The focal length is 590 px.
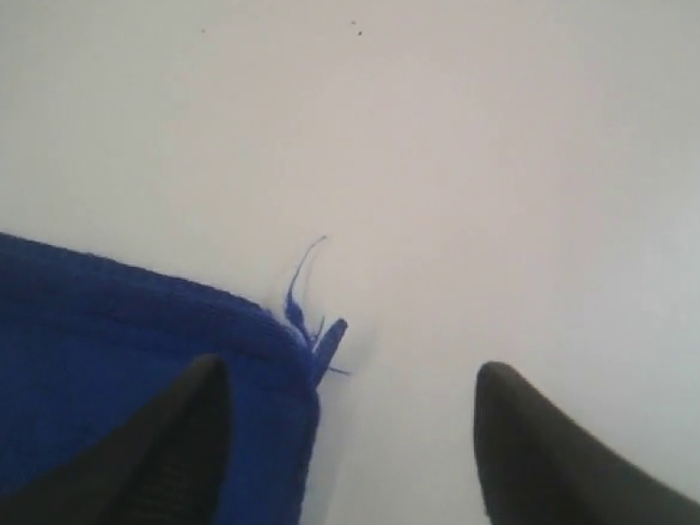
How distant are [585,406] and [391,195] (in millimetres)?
92

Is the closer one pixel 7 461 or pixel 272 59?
pixel 7 461

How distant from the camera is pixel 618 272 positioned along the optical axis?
20.5 cm

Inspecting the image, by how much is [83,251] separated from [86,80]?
71 mm

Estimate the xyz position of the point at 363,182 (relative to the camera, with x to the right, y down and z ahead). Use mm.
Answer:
(5, -29, 210)

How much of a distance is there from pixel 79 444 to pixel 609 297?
0.168 m

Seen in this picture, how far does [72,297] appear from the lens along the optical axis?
176 mm

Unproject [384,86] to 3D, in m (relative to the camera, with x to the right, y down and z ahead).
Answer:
(0.014, -0.070, 0.232)

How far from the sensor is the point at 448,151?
221 mm

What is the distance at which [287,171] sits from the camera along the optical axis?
0.208 meters

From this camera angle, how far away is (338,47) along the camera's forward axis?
23.9 centimetres

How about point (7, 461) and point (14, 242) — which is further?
point (14, 242)

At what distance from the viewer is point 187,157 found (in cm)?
20.6

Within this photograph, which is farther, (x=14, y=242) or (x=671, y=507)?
(x=14, y=242)

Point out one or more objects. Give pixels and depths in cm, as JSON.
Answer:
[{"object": "towel", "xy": [91, 321], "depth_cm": 17.4}]

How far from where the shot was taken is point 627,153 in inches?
9.09

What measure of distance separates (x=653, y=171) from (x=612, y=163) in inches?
0.65

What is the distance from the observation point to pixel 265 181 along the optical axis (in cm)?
20.5
